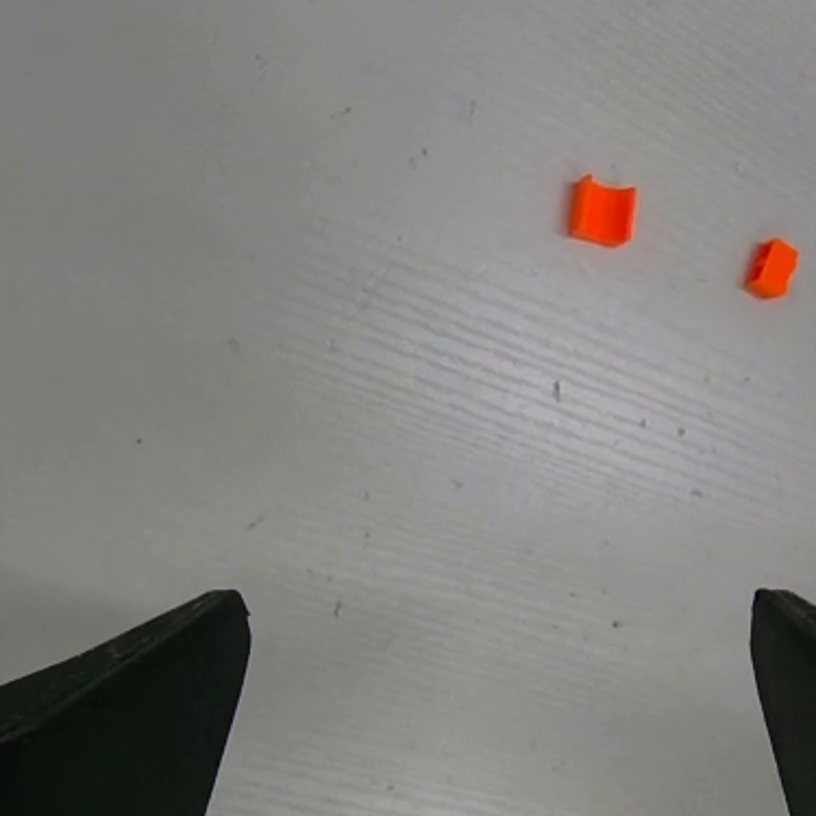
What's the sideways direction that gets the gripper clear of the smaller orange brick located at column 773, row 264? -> left
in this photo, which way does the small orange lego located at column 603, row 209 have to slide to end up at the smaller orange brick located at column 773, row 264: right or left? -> right
